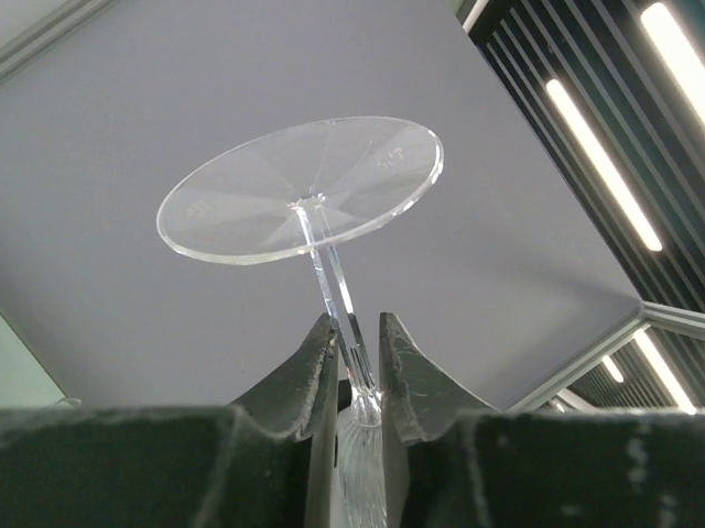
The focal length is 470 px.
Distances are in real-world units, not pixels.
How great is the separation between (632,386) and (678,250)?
2.166 metres

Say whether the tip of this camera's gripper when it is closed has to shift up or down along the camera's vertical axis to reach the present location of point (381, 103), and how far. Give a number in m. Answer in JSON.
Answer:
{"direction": "up", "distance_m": 0.308}

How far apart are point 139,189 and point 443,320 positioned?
23.64 inches

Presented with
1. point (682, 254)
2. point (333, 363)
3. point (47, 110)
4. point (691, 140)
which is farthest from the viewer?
point (682, 254)

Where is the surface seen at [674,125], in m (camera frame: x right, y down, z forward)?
(1.435, -0.615, 2.043)

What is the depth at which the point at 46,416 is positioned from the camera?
0.035m

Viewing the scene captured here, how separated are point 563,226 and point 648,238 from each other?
7.739ft

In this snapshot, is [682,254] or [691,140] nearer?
[691,140]

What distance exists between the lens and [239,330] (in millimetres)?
876

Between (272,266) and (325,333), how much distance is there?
2.500 feet

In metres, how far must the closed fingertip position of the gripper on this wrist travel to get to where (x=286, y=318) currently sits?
0.742

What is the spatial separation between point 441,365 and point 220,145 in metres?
0.571

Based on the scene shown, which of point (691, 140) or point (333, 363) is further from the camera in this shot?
point (691, 140)

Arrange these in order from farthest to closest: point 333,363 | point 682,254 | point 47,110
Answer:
1. point 682,254
2. point 47,110
3. point 333,363

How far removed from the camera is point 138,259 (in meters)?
0.864

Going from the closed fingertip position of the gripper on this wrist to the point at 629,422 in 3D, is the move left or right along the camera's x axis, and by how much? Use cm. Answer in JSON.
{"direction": "right", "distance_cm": 1.7}

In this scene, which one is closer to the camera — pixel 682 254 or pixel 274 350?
pixel 274 350

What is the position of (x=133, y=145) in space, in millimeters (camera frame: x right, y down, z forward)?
(-388, -210, 851)

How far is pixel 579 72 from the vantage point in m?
2.422

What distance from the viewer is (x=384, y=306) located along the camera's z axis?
0.875 m

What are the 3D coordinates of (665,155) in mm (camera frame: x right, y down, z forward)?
(1512, -523, 2216)

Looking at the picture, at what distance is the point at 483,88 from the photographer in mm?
855

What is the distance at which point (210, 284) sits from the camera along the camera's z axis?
870 mm

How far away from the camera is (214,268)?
2.848 feet

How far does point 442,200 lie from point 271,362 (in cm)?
43.4

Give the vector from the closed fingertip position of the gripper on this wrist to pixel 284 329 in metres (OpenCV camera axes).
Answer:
(-0.127, 0.103, 0.728)

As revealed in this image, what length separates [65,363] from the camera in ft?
2.853
